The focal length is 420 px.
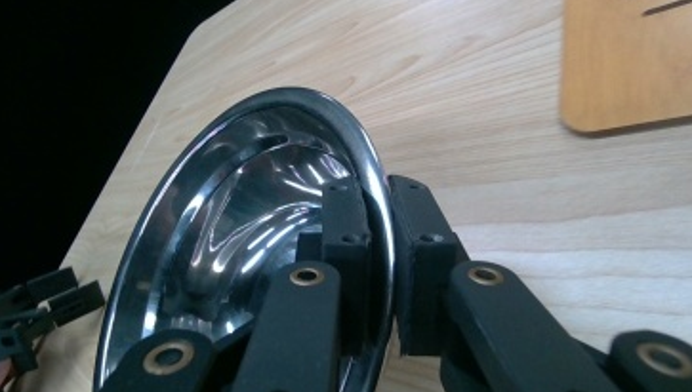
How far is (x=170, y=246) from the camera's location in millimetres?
185

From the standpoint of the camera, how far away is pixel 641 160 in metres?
0.142

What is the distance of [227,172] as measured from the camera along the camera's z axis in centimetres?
18.6

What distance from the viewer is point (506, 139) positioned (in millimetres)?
181

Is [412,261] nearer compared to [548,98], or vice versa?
[412,261]

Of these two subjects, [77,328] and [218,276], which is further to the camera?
[77,328]

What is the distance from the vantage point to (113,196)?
1.626 feet

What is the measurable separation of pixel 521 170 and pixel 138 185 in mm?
420

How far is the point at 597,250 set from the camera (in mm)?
138

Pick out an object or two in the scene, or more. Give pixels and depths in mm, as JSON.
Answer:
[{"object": "trivet", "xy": [651, 39], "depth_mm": 157}, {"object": "bowl", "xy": [243, 215], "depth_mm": 185}]

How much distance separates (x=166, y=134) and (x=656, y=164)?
0.468m

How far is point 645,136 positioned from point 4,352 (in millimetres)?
417

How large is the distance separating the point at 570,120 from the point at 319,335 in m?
0.147

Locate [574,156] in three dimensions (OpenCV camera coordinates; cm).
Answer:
(8.7, -1.5, 15.8)

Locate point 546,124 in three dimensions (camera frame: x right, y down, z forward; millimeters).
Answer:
(83, -30, 172)

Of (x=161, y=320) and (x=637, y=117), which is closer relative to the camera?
(x=637, y=117)

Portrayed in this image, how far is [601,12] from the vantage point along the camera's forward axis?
17.6cm

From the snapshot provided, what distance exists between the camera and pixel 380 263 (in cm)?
8.7
